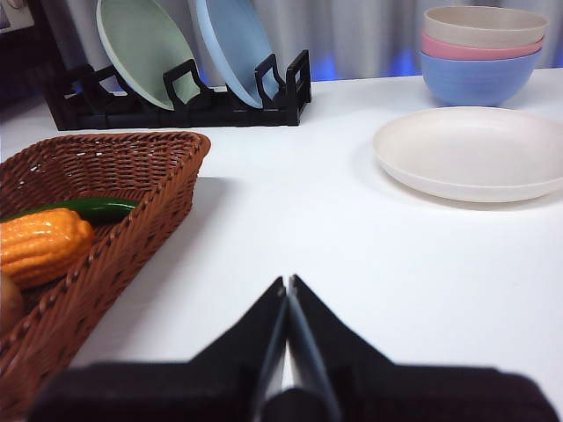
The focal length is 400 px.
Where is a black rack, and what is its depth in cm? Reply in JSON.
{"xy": [92, 107], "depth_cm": 63.5}
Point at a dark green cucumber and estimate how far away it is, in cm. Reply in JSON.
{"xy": [98, 210], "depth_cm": 34.5}
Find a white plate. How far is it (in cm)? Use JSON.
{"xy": [476, 154], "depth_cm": 42.3}
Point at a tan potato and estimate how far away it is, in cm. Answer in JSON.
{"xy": [10, 296], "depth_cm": 23.9}
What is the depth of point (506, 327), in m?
0.24
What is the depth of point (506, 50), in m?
0.46
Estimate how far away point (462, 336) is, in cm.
23.8
